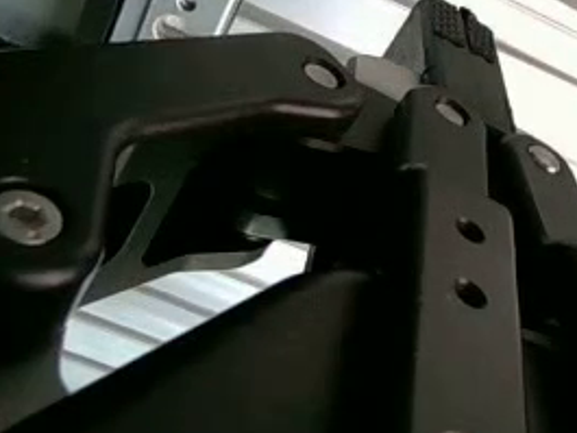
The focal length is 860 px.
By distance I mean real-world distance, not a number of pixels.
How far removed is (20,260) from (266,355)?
2.2 centimetres

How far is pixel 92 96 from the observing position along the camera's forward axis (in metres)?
0.093

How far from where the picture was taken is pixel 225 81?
0.106 m

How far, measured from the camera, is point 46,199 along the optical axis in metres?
0.079

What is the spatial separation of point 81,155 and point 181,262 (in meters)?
0.037

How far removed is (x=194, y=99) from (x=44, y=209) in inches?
1.08

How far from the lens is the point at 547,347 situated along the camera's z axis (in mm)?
95

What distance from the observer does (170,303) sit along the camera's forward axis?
20.63 inches

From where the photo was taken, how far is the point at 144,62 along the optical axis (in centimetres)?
10.2

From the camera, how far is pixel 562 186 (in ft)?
0.396

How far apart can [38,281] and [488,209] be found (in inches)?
2.04

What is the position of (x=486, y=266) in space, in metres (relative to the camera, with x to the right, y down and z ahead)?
(0.021, 0.005, 0.090)

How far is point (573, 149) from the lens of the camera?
0.413 m

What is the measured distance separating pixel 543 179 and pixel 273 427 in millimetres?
64

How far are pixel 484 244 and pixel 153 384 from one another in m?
0.040

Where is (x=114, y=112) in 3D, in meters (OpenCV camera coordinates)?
(-0.018, -0.011, 0.092)

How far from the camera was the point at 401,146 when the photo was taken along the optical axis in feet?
0.369

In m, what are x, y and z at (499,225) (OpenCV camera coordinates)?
(0.025, 0.001, 0.099)
